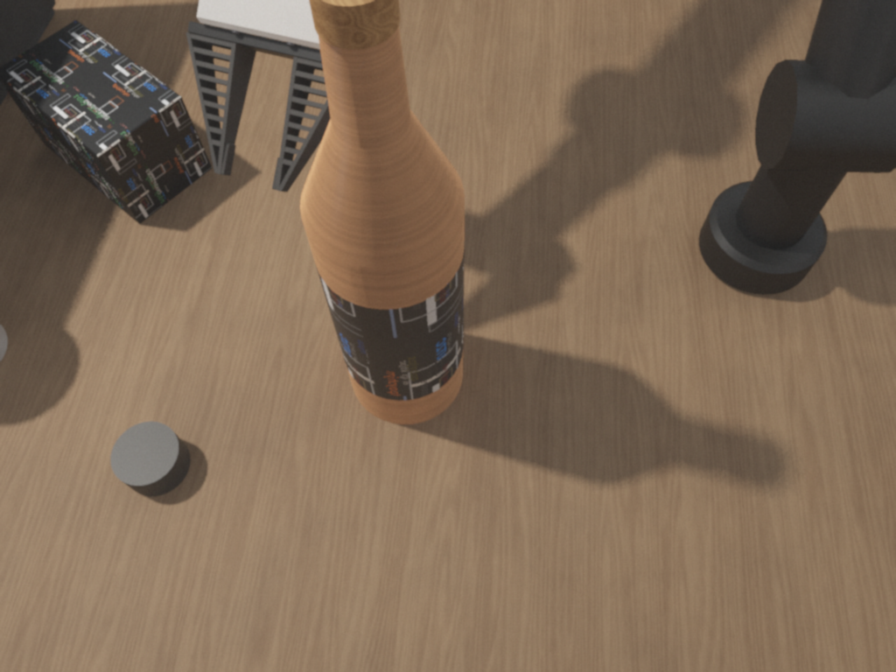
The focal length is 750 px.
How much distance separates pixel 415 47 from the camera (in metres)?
0.66

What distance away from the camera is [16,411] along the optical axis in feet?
1.64

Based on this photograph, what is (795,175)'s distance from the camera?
0.45 meters

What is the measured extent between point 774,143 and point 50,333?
0.49 m

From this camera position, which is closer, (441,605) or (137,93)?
(441,605)

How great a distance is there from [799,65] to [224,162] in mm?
325

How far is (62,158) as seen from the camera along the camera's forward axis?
23.56 inches

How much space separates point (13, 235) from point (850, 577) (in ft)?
2.04

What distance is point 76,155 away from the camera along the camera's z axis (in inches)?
21.62

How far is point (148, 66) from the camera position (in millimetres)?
652

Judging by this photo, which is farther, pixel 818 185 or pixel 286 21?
pixel 818 185

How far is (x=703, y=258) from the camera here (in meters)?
0.54

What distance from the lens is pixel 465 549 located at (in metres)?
0.45

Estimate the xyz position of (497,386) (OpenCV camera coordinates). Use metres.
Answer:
(0.033, 0.034, 0.503)

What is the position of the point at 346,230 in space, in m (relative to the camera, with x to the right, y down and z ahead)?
(-0.043, -0.045, 0.318)

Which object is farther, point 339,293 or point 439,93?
point 439,93

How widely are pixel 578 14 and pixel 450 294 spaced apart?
42.1 centimetres
